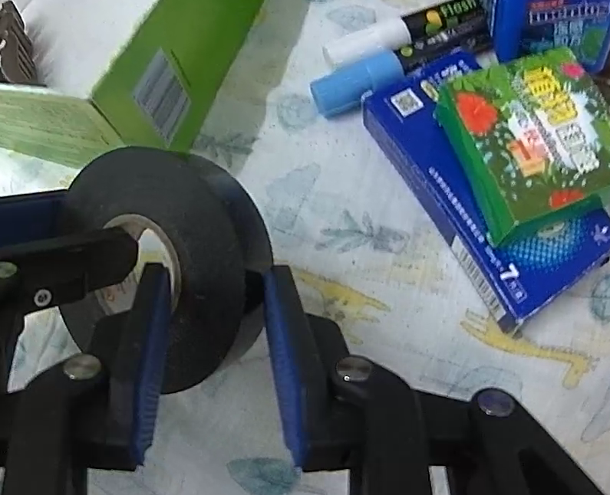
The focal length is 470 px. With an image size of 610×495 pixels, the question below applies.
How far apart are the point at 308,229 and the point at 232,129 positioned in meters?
0.06

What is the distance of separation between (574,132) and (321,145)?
0.348 feet

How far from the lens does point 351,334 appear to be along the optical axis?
6.57 inches

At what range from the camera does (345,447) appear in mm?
75

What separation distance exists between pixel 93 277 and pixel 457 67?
0.534ft

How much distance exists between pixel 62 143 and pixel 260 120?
92mm

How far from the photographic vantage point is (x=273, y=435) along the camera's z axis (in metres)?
0.16

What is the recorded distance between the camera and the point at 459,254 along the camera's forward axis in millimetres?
166

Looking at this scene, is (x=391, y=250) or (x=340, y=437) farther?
(x=391, y=250)

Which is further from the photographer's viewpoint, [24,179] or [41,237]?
[24,179]

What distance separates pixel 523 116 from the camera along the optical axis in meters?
0.15

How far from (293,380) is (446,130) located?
4.71 inches

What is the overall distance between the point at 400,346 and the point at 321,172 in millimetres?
79

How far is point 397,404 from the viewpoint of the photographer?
3.05 inches

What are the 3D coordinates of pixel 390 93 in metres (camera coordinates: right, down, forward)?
(0.037, -0.062, 0.184)

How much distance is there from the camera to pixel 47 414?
0.214 ft

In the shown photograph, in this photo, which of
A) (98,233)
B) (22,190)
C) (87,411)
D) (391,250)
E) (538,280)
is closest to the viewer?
(87,411)

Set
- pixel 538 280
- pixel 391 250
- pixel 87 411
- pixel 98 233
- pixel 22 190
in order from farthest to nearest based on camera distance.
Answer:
pixel 22 190, pixel 391 250, pixel 538 280, pixel 98 233, pixel 87 411

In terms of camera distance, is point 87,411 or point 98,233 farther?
point 98,233

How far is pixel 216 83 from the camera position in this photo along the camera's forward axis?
215 mm

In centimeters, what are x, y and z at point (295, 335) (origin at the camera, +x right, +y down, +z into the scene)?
(-0.2, 1.8, 9.5)

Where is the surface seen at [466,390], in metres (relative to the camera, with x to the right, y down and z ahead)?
(0.057, 0.051, 0.153)

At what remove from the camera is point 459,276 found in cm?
17.0
